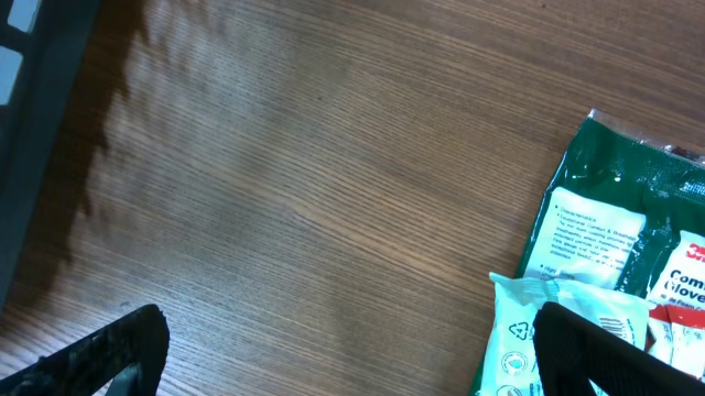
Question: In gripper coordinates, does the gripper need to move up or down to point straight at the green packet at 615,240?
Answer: down

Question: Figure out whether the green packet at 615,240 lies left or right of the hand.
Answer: right

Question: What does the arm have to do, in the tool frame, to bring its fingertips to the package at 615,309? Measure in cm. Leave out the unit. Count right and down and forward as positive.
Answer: (+13.7, +6.1, +7.0)

